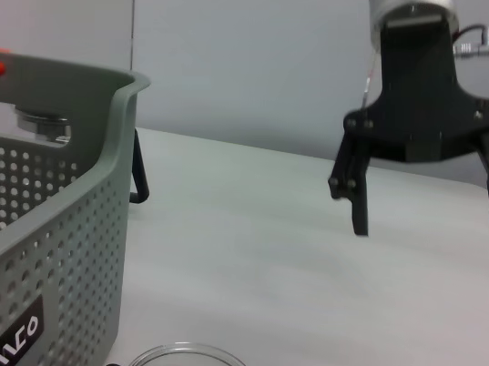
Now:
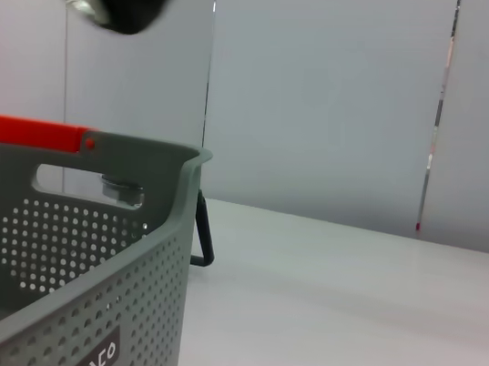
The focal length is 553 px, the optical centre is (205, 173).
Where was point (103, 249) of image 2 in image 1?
[25, 193]
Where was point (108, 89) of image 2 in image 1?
[25, 5]
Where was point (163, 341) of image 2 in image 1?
[100, 300]
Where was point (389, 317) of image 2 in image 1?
[340, 249]
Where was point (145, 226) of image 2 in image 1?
[74, 166]
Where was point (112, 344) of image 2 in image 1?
[33, 318]
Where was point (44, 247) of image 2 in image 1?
out of view
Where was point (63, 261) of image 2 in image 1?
out of view
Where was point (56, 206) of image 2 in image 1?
out of view
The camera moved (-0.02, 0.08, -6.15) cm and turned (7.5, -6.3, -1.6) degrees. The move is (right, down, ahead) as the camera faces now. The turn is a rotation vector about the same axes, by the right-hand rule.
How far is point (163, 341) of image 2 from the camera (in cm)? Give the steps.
Same point in image 1: (100, 300)
Lens distortion: small
Corrected for the turn = (100, 300) rotated by (-7.5, 6.3, 1.6) degrees = (155, 374)
Parallax in y = 374 - 341 = 33 px
Pixels from centre = 374 - 173 = 201 px
Depth = (focal length · move down - pixels from centre · move ahead) / parallax = (553 · 0.08 - 201 · (-6.15)) / 33 = (44.24 - (-1236.15)) / 33 = 1280.39 / 33 = 38.8 cm
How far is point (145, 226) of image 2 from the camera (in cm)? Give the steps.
Same point in image 1: (74, 166)
Lens distortion: small
Corrected for the turn = (74, 166) rotated by (-7.5, 6.3, 1.6) degrees = (136, 235)
Parallax in x = 136 - 145 = -9 px, too small to triangulate
Depth by eye ≈ 47.7 cm
